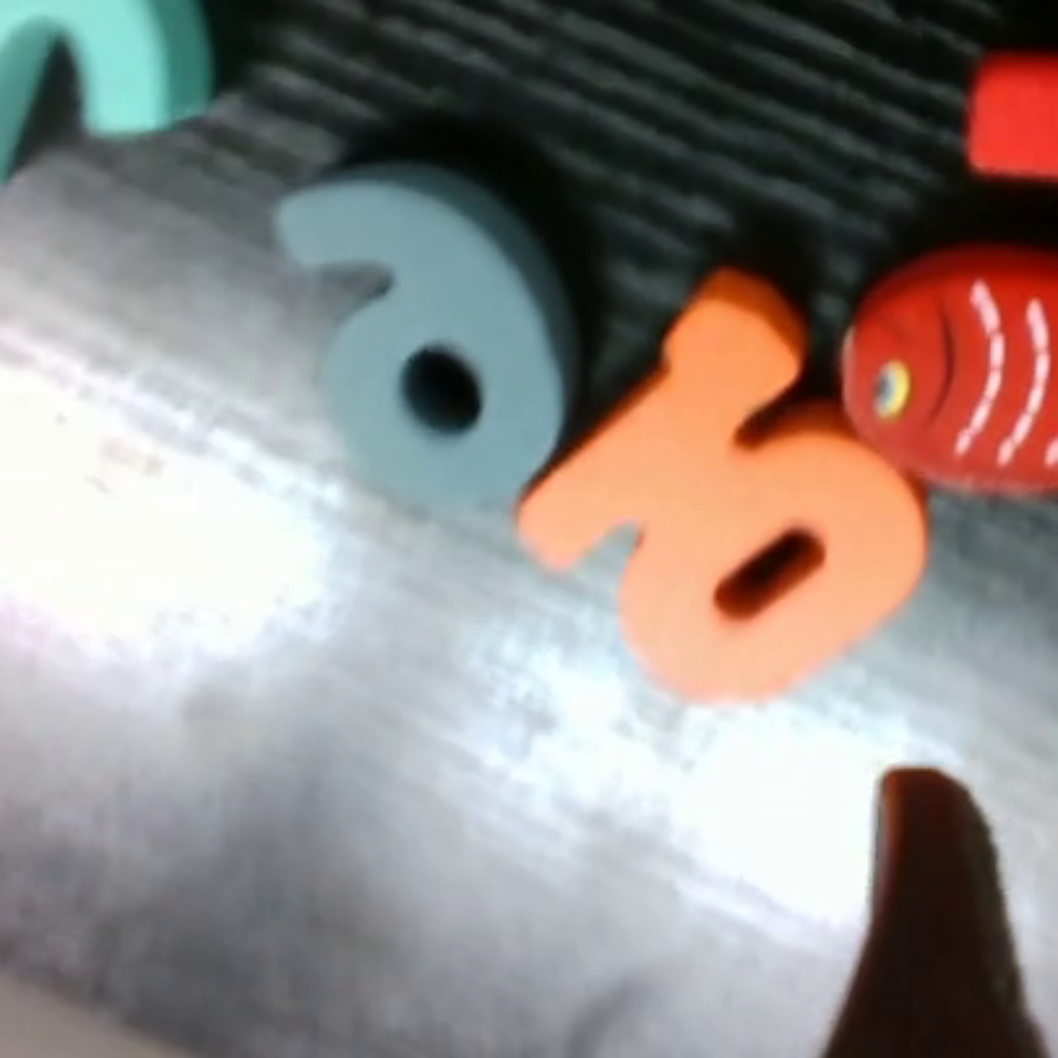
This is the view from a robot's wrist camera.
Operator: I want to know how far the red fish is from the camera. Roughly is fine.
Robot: 16 centimetres
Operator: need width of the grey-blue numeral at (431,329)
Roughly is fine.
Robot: 3 centimetres
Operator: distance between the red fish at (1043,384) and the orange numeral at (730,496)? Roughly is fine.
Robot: 4 centimetres
